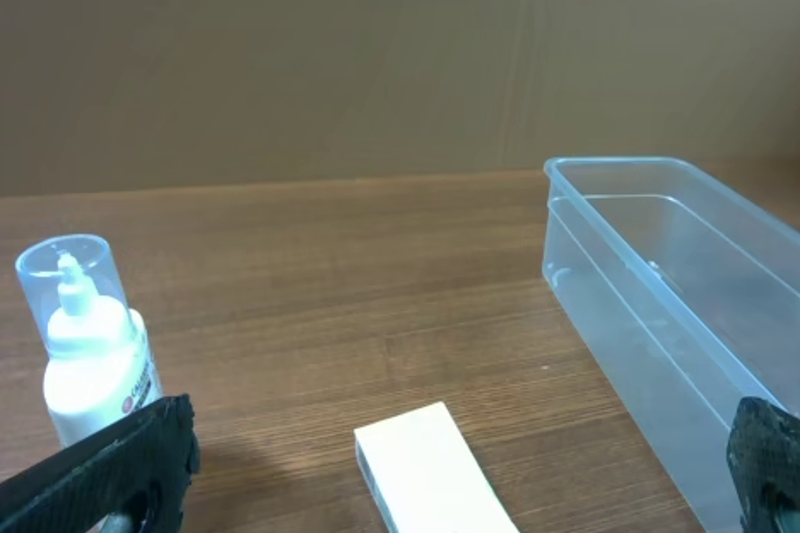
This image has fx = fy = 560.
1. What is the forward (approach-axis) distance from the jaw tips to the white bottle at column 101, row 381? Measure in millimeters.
91
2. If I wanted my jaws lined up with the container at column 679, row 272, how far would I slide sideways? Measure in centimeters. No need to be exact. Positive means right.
18
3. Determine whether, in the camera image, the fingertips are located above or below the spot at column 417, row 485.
above
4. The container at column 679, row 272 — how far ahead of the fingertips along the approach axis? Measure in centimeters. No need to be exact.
34
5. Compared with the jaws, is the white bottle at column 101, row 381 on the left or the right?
left
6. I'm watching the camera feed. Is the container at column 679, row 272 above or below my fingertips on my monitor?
above
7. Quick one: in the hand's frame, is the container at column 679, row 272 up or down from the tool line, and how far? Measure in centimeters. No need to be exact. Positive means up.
-17
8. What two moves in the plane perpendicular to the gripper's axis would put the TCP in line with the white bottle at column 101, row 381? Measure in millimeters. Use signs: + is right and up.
(-138, -72)
